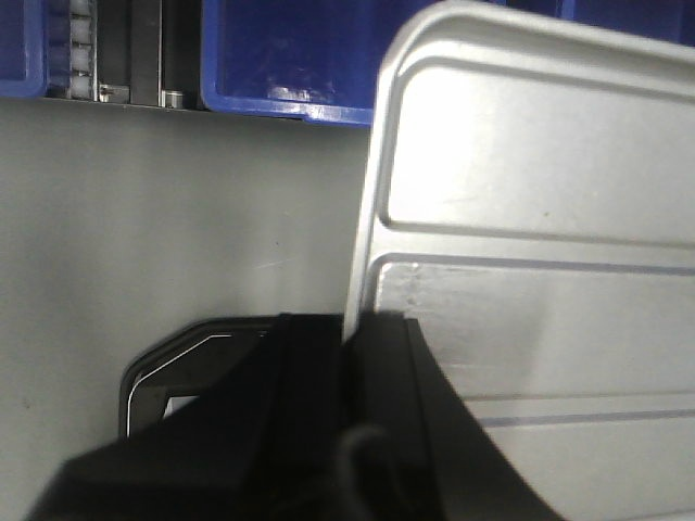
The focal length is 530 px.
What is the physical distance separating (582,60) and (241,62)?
0.685 meters

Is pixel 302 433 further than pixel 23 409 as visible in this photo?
No

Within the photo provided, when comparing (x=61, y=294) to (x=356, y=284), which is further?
(x=61, y=294)

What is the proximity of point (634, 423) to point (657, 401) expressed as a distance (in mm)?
11

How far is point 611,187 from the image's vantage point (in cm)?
14.1

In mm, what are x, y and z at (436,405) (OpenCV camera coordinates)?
(17, 28, 90)

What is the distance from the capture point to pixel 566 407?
0.538ft

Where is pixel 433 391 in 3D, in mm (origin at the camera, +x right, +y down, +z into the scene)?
(17, 27, 94)

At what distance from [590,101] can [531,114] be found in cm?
1.8

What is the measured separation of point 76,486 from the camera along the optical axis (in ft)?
0.194

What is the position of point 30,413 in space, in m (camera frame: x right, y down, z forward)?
(-0.531, 0.309, 0.945)

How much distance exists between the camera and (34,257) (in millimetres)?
938

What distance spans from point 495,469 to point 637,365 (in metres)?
0.120

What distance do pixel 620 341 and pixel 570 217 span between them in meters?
0.049

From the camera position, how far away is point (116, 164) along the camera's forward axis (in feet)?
3.133

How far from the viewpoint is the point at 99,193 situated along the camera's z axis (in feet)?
3.090

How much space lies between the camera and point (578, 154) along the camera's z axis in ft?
0.446

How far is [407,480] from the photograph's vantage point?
76mm

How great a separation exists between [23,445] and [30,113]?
584 mm

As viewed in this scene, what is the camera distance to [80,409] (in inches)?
39.01

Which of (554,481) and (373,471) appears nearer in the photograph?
(373,471)

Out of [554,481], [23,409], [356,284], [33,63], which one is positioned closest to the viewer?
[356,284]

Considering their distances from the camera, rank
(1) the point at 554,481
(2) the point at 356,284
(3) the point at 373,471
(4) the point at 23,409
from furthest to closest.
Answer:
1. (4) the point at 23,409
2. (1) the point at 554,481
3. (2) the point at 356,284
4. (3) the point at 373,471
